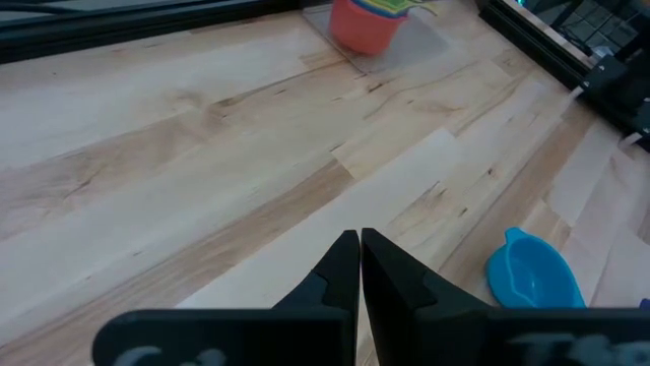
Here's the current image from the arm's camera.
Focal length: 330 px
Input: Is point (210, 259) nearer the camera than point (399, 183) is? (Y/N)
Output: Y
Input: Is point (574, 164) nearer the camera than point (160, 44) is? (Y/N)
Output: N
Input: How far are point (160, 44) and point (210, 259) from each other? Measure in cm.
Output: 21.6
